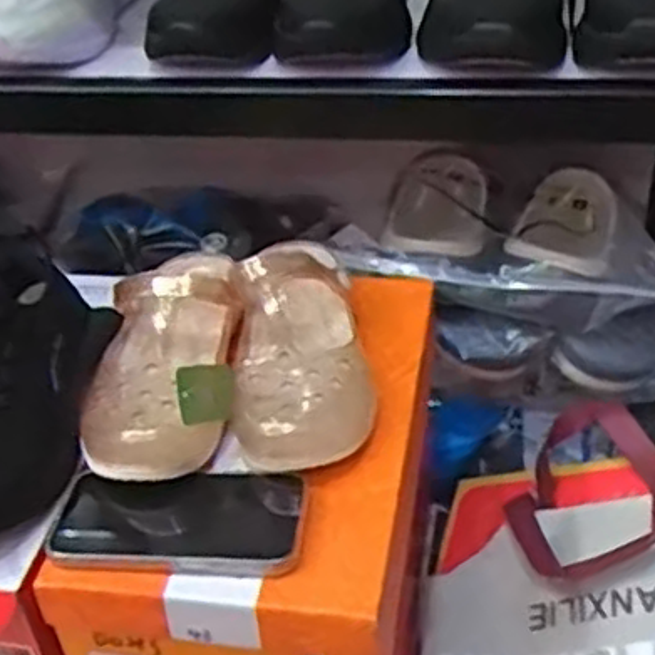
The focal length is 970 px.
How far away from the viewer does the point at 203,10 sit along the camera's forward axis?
68.1 cm

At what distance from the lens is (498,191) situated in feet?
2.81

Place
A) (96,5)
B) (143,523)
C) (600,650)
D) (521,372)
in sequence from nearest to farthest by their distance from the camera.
(143,523) < (600,650) < (96,5) < (521,372)

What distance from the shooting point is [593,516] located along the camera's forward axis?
0.73 m

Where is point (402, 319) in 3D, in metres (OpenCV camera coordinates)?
(0.056, -0.006, 0.720)

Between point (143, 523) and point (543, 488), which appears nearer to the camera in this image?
point (143, 523)

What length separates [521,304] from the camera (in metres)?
0.78

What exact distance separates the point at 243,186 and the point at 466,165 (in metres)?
0.25

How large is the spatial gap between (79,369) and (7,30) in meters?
0.26

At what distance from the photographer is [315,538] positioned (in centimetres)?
55.7

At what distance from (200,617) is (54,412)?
0.16 meters

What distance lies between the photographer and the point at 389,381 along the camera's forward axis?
0.66 m

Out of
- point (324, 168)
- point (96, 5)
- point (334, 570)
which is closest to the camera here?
point (334, 570)

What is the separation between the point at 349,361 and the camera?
61.6cm

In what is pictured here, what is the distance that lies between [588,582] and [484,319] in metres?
0.23

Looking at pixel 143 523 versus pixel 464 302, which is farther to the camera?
pixel 464 302

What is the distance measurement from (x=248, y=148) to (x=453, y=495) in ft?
1.24

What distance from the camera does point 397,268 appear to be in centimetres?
77.2

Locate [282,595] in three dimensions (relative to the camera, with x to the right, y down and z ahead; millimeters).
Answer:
(-25, 146, 524)

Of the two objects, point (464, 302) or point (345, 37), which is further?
point (464, 302)

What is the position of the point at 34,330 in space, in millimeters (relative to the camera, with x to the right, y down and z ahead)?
(-186, 2, 610)

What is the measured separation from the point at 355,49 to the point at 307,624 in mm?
406

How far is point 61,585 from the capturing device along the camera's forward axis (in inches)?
21.30
